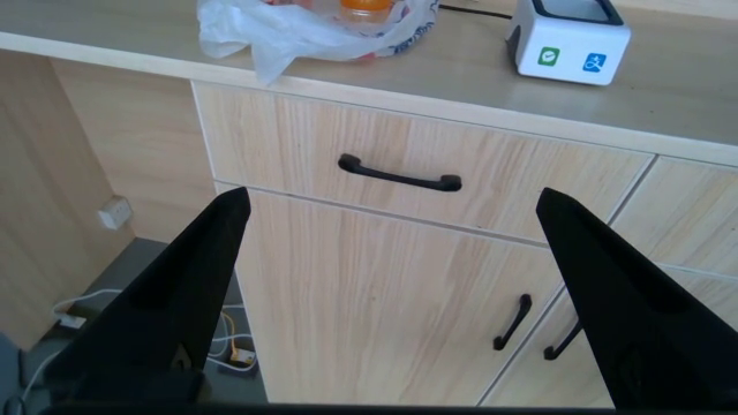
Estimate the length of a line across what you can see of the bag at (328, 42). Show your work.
Actual size ≈ 22.7 cm
Edges: (201, 42), (414, 42)
Size in pixels = 414 − 201 = 213 px
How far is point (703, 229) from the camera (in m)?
0.392
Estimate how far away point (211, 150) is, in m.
0.452
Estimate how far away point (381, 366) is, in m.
0.725
